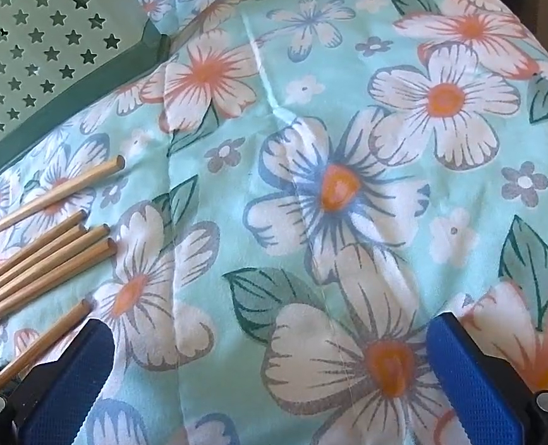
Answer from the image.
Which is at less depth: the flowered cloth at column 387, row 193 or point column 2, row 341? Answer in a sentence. The flowered cloth at column 387, row 193 and point column 2, row 341 differ in depth, and the closer of them is the flowered cloth at column 387, row 193.
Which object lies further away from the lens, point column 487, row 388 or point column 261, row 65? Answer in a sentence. Of point column 487, row 388 and point column 261, row 65, the one with the larger depth is point column 261, row 65.
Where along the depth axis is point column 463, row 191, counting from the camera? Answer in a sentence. The picture puts point column 463, row 191 at a depth of 11.8cm.
